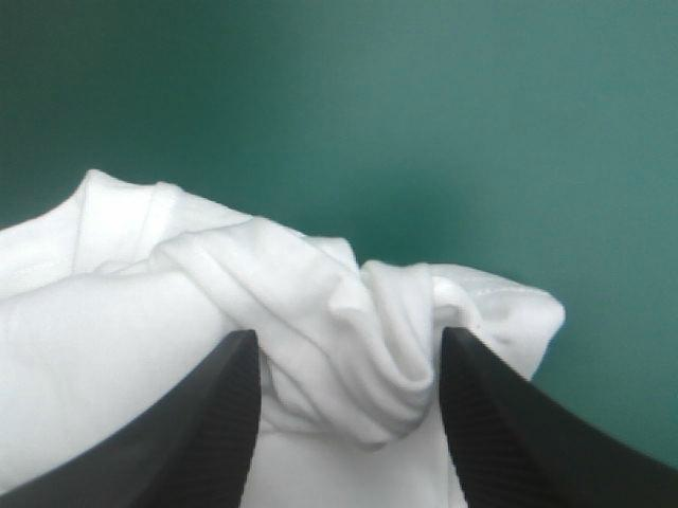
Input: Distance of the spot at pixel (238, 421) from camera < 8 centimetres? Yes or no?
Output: no
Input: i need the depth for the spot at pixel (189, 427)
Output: around 8.0 centimetres
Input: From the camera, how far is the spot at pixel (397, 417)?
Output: around 11.7 centimetres
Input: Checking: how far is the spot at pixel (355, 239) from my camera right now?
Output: around 16.3 centimetres
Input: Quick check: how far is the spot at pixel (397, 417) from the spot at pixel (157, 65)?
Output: around 12.9 centimetres
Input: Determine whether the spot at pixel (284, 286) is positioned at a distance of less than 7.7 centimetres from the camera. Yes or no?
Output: no
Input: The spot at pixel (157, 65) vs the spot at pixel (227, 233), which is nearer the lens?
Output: the spot at pixel (227, 233)
